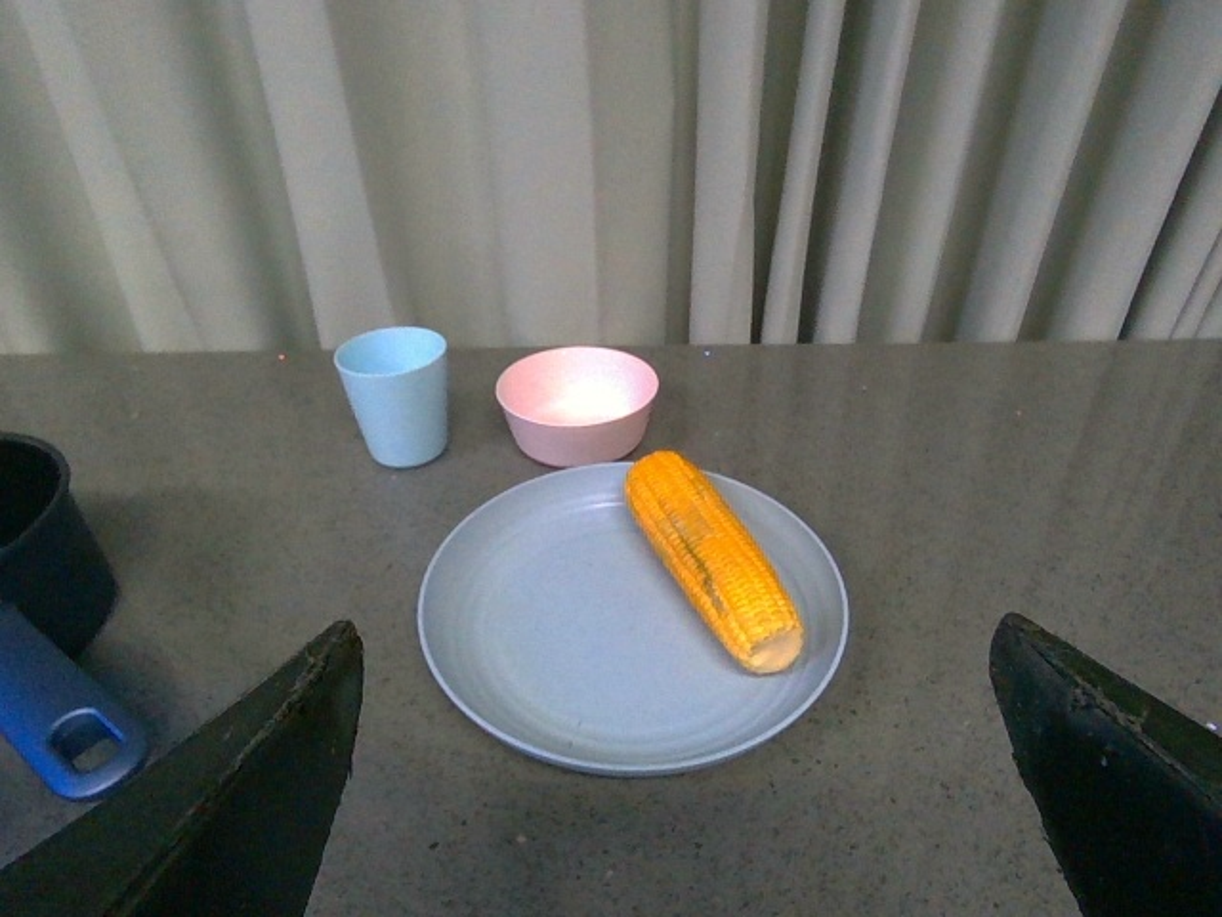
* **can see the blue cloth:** False.
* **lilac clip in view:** False.
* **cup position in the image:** [392, 396]
